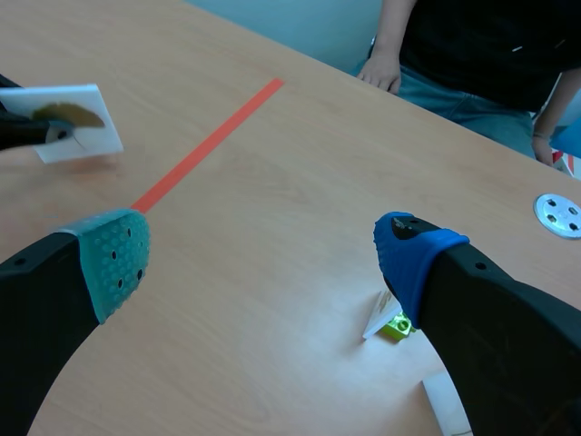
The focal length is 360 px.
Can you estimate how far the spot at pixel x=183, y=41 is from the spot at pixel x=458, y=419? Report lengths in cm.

Around 67.5 centimetres, point to point.

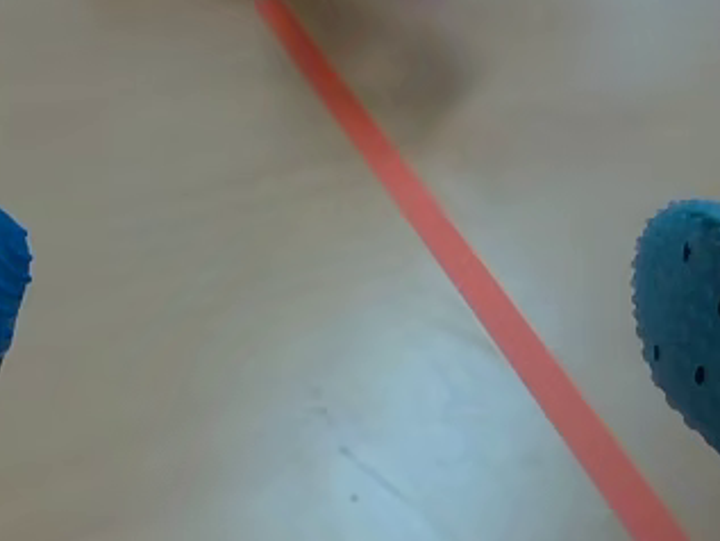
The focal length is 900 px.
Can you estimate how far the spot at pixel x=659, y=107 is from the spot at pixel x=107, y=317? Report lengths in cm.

Around 34.6 centimetres, point to point.

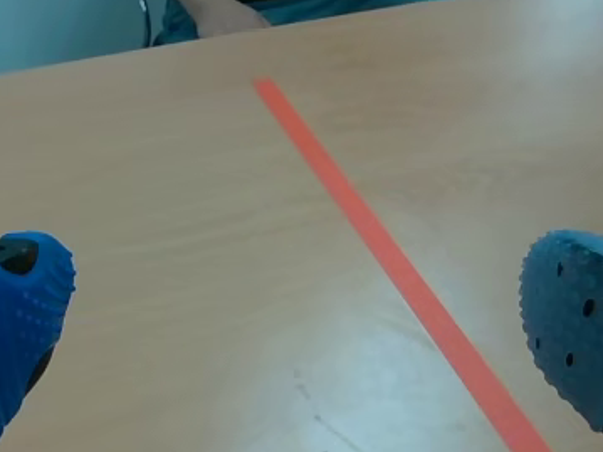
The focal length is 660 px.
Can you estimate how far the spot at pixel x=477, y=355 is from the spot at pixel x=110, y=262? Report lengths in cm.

Around 23.8 centimetres, point to point.

